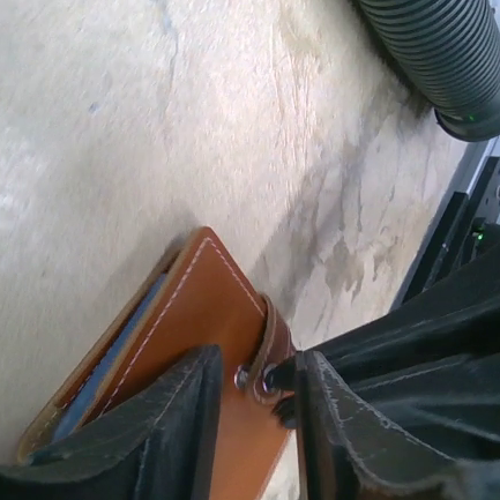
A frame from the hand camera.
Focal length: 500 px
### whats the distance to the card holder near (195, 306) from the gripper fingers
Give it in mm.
Around 24 mm to the card holder near (195, 306).

